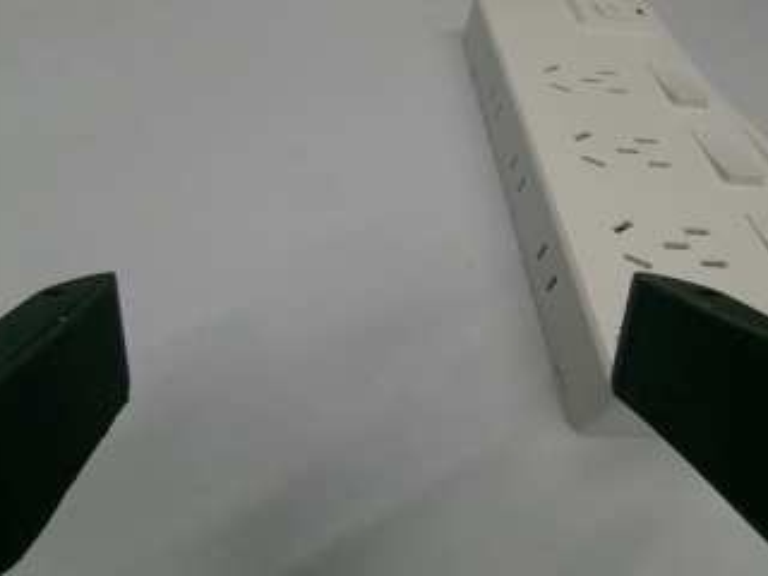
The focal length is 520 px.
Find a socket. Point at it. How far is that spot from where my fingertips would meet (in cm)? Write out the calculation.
Where the fingertips would meet: at (380, 322), depth ≈ 11.4 cm
Socket: at (644, 190), depth ≈ 17.0 cm
Ahead = object depth - fingertip depth = 17.0 - 11.4 = 5.6 cm
Right of the fingertips ≈ 9.1 cm
Down from the fingertips ≈ -4.0 cm
Total distance = sqrt(ahead^2 + right^2 + down^2) = sqrt(5.6^2 + 9.1^2 + (-4.0)^2) = 11.4 cm
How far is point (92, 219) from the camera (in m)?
0.182
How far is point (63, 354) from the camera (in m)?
0.073
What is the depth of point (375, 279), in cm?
17.3
